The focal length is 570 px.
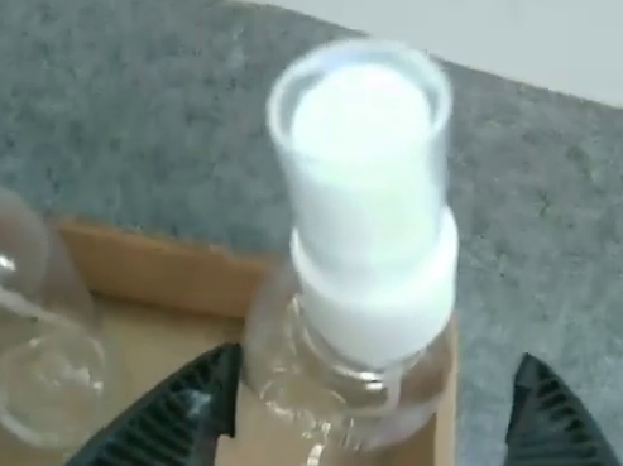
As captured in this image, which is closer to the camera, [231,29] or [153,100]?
[153,100]

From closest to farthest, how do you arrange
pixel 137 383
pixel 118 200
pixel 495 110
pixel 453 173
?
1. pixel 137 383
2. pixel 118 200
3. pixel 453 173
4. pixel 495 110

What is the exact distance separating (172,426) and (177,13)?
23.3 cm

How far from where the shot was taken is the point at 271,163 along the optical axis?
9.45 inches

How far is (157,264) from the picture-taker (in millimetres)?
174

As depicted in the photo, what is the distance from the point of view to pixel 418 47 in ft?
0.944

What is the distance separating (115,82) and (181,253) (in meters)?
0.122

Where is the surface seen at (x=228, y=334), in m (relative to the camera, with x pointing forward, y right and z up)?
(0.196, -0.029, -0.035)

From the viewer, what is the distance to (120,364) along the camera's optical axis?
18.5 centimetres

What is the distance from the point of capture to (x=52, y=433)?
17.2 centimetres

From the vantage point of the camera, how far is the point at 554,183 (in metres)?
0.254

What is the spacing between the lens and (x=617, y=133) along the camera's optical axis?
0.275m

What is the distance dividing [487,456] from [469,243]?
0.082m

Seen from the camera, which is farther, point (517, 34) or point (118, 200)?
point (517, 34)

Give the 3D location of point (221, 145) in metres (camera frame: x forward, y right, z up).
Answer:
(0.242, -0.038, 0.037)

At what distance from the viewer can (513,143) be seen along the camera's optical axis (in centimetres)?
26.2

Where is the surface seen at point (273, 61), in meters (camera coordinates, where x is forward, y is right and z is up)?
(0.269, -0.018, 0.080)

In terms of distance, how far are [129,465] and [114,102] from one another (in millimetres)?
193

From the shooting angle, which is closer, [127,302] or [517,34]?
[127,302]

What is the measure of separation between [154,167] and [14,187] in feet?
0.175

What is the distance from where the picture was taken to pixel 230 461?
178mm

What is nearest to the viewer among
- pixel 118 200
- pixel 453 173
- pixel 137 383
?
pixel 137 383

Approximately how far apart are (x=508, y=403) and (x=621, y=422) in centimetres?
4.1
